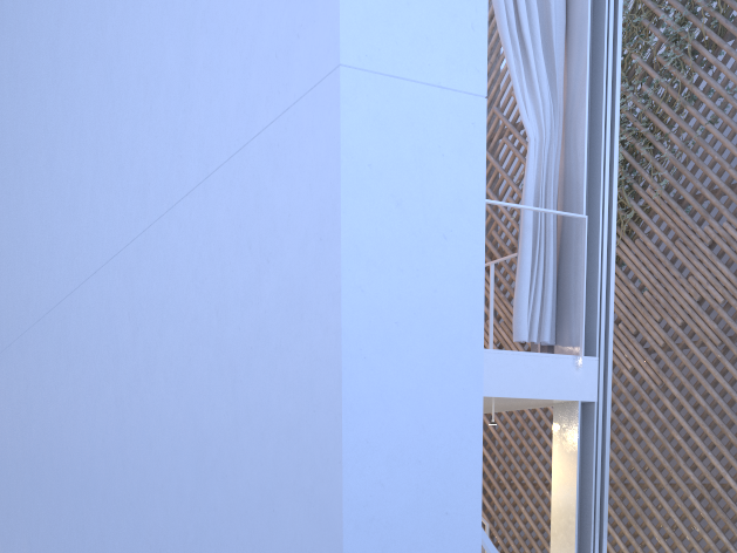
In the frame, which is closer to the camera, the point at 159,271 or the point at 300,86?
the point at 300,86

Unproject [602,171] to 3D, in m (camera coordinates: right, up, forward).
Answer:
(0.86, 0.36, 3.86)

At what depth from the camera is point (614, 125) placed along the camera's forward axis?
3.92m

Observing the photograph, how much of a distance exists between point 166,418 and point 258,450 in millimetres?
430

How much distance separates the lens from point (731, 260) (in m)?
5.41

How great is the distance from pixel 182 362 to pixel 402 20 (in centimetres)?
67

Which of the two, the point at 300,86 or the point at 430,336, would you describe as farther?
the point at 300,86

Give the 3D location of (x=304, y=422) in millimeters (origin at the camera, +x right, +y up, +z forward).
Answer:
(-79, -171, 1183)

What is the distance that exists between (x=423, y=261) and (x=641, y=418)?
15.9 feet

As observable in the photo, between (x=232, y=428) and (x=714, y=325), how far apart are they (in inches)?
175

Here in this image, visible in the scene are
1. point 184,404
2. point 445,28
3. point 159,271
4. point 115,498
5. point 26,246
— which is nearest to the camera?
point 445,28

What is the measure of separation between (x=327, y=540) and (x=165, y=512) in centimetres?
66

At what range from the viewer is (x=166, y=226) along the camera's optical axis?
5.66 ft

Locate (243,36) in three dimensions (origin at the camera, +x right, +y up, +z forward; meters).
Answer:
(-0.16, 0.29, 1.44)

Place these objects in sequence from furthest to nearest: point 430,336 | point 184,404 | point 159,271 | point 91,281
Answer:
point 91,281, point 159,271, point 184,404, point 430,336

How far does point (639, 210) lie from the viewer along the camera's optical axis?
19.4ft

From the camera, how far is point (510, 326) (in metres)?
6.68

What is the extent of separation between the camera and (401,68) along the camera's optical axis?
3.95 feet

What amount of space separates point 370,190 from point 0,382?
2.71 metres

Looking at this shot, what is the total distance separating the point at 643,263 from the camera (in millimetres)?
5831

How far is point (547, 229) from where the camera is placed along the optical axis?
384 cm

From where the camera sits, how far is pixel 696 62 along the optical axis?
5.85 m

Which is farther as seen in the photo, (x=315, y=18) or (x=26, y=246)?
(x=26, y=246)
